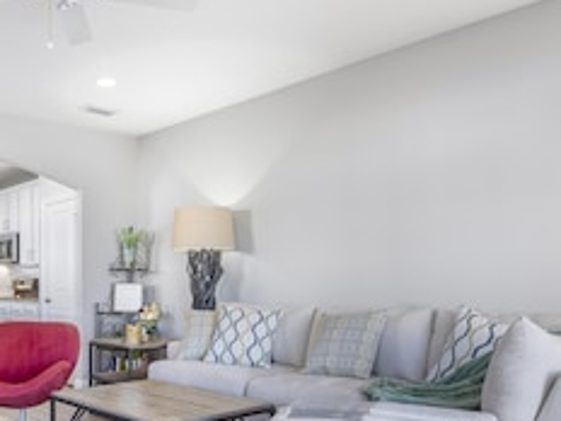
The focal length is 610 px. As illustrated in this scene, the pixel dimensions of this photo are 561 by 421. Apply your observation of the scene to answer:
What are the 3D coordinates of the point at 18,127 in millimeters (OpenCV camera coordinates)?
(-2387, -759, 5290)

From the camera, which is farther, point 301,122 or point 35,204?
point 35,204

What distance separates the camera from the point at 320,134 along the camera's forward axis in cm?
489

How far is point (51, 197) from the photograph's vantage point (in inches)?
266

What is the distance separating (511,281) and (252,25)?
214cm

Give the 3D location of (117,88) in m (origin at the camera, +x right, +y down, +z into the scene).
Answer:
(-1.30, -0.94, 4.74)

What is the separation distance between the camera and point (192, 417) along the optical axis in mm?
2936

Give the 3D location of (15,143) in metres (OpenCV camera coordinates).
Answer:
(-2.39, -0.60, 5.24)

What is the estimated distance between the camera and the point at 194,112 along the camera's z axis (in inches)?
221

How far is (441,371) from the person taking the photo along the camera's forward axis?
11.7 feet

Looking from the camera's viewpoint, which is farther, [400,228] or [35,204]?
[35,204]

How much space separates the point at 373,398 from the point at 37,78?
321 centimetres

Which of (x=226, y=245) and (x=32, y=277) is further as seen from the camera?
(x=32, y=277)

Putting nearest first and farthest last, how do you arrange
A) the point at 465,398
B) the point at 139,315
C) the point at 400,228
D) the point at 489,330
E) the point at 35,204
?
1. the point at 465,398
2. the point at 489,330
3. the point at 400,228
4. the point at 139,315
5. the point at 35,204

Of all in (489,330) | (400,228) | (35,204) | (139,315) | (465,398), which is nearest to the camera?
(465,398)

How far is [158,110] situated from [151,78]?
0.85 m

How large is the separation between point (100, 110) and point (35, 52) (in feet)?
4.53

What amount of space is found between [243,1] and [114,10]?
0.71 m

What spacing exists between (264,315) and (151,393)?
1.22 m

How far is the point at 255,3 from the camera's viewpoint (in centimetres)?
357

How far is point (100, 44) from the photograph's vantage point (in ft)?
12.8

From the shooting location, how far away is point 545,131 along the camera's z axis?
387cm

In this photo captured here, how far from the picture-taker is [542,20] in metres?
3.92
